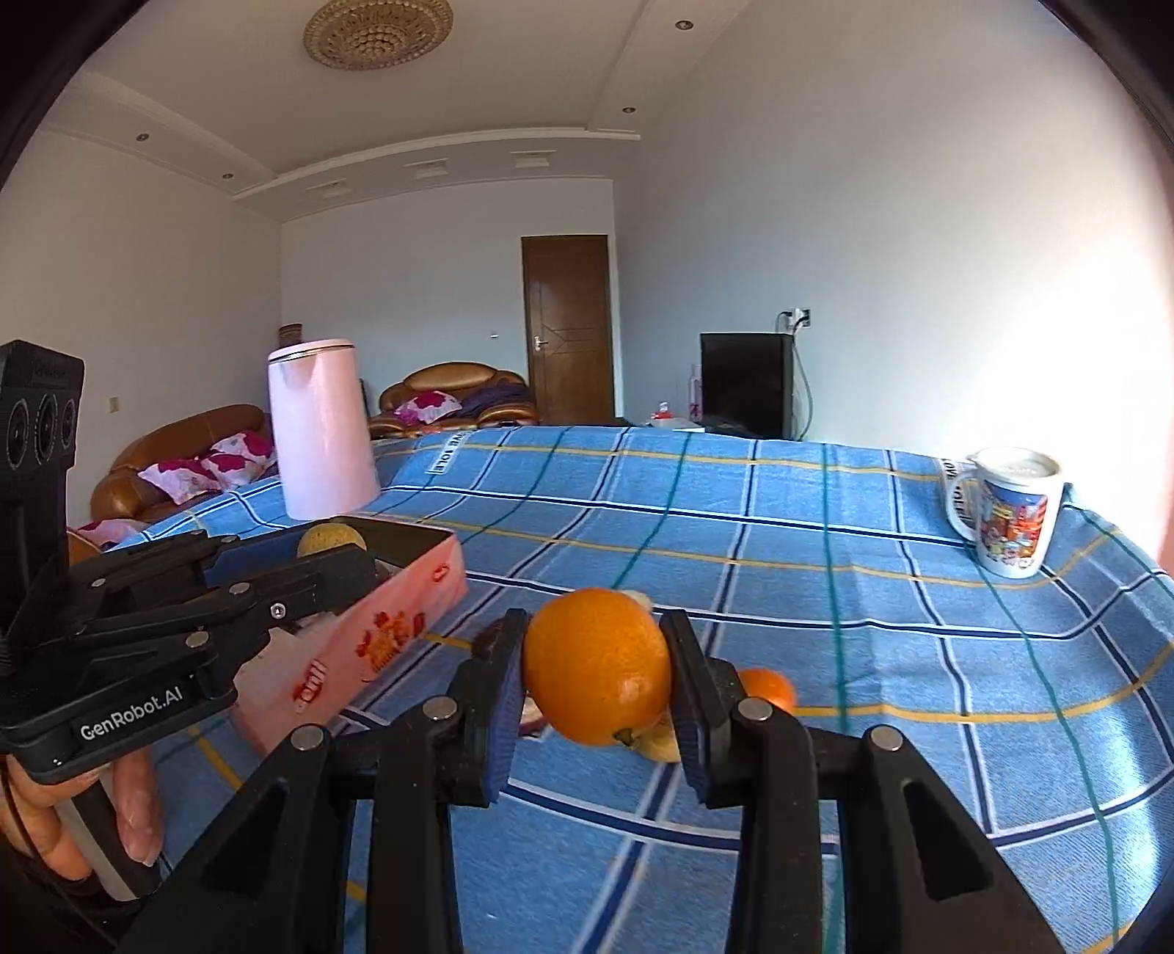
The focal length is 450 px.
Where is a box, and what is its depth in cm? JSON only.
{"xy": [320, 660], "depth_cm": 19.2}
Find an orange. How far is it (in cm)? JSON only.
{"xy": [596, 671], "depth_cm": 9.3}
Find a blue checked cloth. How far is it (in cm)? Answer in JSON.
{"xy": [821, 564], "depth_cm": 32.3}
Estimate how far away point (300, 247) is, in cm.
331.3
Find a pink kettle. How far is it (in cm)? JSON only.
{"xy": [315, 395], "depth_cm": 45.1}
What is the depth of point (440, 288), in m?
3.83
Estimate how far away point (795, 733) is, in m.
0.07
